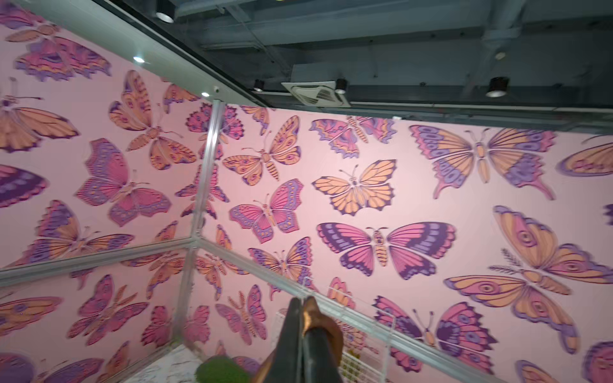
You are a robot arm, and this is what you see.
Question: Of the point at (215, 157) and the point at (74, 103), which sits deeper in the scene?
Answer: the point at (215, 157)

Question: For the log: distance between the point at (98, 360) and the point at (215, 157)?
Answer: 739 mm

Question: What distance is the point at (125, 366) from the camera at?
Answer: 779 mm

